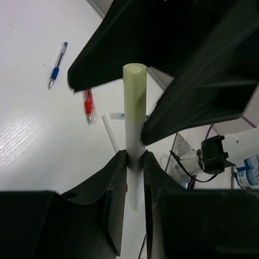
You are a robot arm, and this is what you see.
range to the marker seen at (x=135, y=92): 0.107 m
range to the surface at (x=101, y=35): 0.120 m
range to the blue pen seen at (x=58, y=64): 0.462 m
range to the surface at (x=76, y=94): 0.473 m
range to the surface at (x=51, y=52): 0.467 m
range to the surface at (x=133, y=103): 0.112 m
